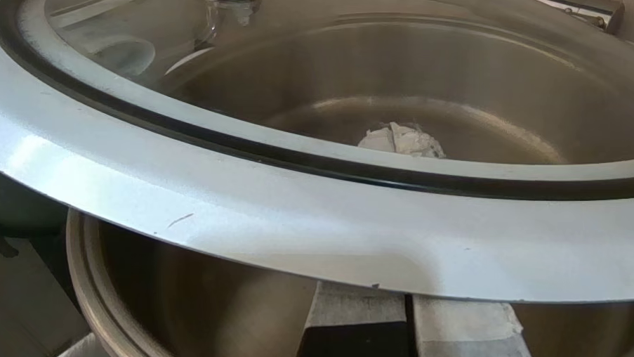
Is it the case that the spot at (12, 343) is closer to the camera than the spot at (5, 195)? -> yep
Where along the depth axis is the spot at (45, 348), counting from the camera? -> roughly 0.298 m
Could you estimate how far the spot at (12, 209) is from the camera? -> roughly 0.403 m
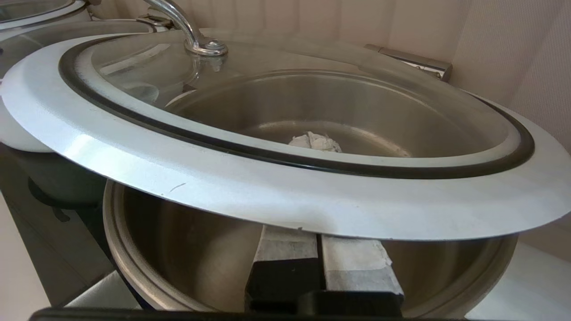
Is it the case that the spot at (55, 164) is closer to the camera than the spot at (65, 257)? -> nope
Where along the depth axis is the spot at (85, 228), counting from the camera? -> roughly 0.325 m
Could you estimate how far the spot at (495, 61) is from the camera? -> roughly 0.295 m
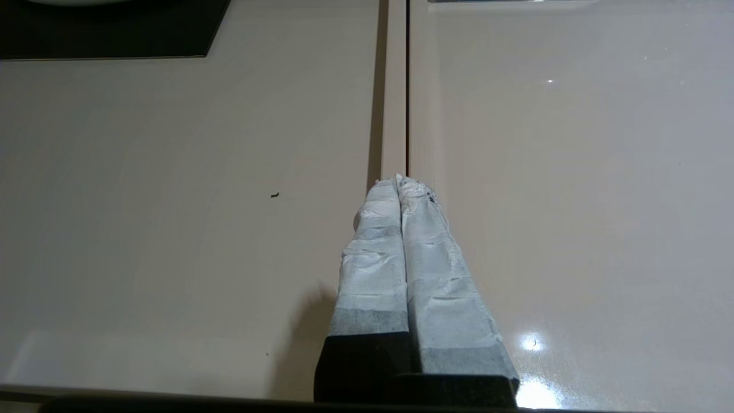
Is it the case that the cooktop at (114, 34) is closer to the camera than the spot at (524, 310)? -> nope
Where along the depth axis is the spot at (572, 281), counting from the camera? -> roughly 0.197 m
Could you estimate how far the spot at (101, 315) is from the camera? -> roughly 0.206 m
